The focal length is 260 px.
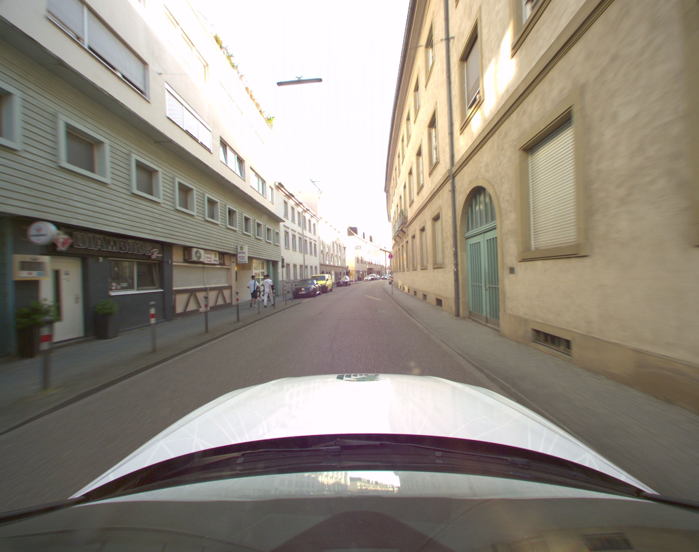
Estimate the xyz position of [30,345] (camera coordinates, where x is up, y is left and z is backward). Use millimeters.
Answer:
(-1463, 6798, -5480)

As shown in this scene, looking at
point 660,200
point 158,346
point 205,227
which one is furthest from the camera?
point 205,227

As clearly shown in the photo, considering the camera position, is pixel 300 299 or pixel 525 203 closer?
pixel 525 203

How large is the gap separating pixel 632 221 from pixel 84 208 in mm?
10683

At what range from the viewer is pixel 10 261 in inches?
213

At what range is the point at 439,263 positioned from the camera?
1075cm

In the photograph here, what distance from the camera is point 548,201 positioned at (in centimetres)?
477

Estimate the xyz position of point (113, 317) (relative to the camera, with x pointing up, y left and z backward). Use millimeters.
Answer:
(-1170, 6619, -7183)

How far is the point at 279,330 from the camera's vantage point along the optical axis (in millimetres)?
7685

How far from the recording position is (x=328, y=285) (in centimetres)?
2661

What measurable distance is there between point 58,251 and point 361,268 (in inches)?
2865

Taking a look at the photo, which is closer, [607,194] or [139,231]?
[607,194]

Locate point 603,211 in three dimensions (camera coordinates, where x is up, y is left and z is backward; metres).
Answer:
(0.82, -3.30, -3.46)

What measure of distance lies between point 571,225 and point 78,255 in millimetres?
10737

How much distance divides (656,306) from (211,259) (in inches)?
551

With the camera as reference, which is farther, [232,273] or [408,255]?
[408,255]

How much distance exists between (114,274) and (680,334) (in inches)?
459

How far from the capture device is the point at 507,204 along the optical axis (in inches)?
228

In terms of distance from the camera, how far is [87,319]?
22.8ft

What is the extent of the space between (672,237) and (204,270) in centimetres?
1409

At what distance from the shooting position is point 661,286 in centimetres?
281

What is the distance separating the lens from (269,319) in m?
10.0

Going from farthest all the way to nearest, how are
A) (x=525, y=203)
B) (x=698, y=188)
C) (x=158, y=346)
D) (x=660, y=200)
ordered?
(x=158, y=346), (x=525, y=203), (x=660, y=200), (x=698, y=188)
